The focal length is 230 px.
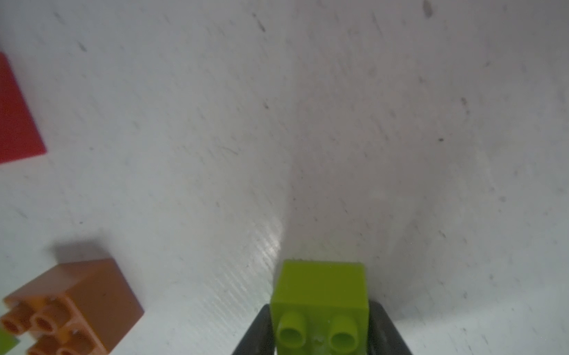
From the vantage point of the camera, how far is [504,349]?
0.083m

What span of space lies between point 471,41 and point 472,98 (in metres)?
0.013

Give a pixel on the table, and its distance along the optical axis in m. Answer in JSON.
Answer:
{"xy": [390, 107], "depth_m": 0.061}

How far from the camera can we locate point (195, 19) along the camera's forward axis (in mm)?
63

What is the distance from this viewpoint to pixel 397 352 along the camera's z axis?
6.3 centimetres

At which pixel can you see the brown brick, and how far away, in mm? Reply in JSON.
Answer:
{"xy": [78, 308], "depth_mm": 90}

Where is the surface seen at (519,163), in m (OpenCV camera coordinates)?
(0.065, -0.004, 0.059)

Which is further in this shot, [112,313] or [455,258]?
[112,313]

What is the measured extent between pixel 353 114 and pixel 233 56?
0.036 metres

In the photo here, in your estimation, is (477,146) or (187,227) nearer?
(477,146)

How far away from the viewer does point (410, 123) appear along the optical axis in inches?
2.43

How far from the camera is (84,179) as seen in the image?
0.088 meters

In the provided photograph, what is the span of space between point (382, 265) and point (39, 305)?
0.126 m

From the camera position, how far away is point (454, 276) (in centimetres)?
7.6

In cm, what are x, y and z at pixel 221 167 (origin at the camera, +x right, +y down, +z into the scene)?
(-2.0, -0.3, 7.7)

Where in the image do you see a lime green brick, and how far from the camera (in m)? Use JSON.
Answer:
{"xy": [318, 286], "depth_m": 0.075}

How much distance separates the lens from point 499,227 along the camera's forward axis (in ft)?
0.219

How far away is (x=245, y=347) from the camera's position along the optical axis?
6.8 centimetres

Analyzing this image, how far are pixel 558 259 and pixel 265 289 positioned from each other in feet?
0.326
